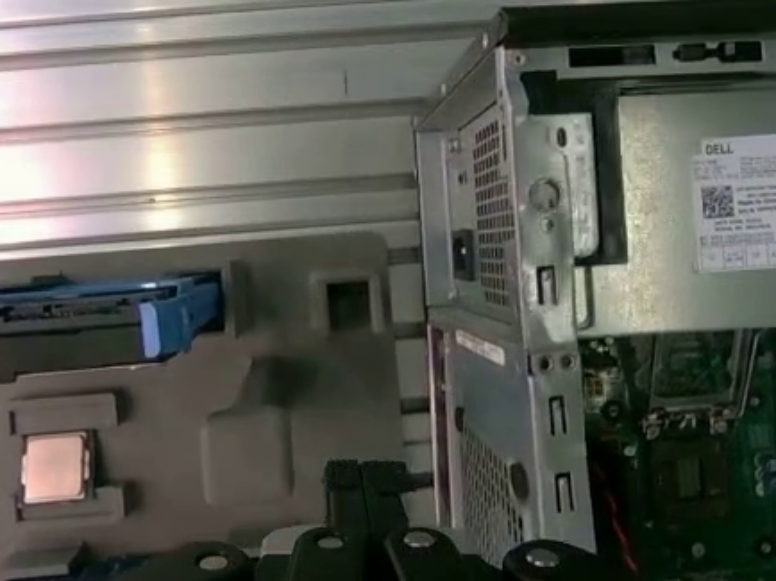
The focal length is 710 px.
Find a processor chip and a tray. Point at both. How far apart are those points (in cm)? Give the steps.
Processor chip: at (54, 467), depth ≈ 35.4 cm
Tray: at (283, 392), depth ≈ 36.8 cm
Difference in the image plane ≈ 11.9 cm
Depth difference = 36.8 − 35.4 = 1.4 cm
Distance = √(difference in the image plane² + depth difference²) = √(11.9² + 1.4²) = 12.0 cm
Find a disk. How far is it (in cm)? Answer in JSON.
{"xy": [43, 319], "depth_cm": 22.1}
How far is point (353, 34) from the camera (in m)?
0.384
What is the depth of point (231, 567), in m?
0.107
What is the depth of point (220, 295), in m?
0.332
